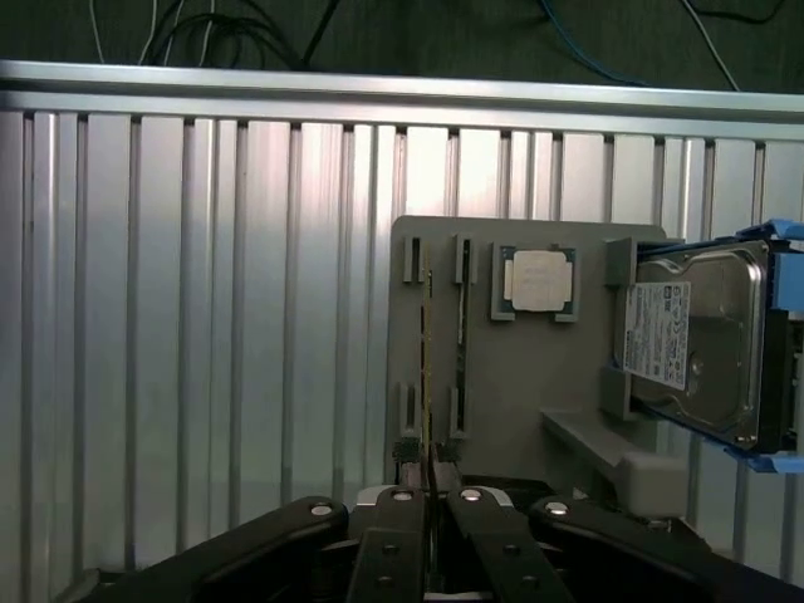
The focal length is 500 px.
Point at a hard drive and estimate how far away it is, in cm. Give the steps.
Location: (707, 348)
Opposite edges: (708, 245), (708, 435)
Size in pixels = 435 - 245 = 190 px
Physical size: about 10.2 cm
Depth = focal length * physical size / size in pixels = 500 * 10.2 / 190 = 26.8 cm
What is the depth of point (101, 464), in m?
0.374
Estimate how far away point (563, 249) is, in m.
0.360
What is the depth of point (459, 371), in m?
0.360
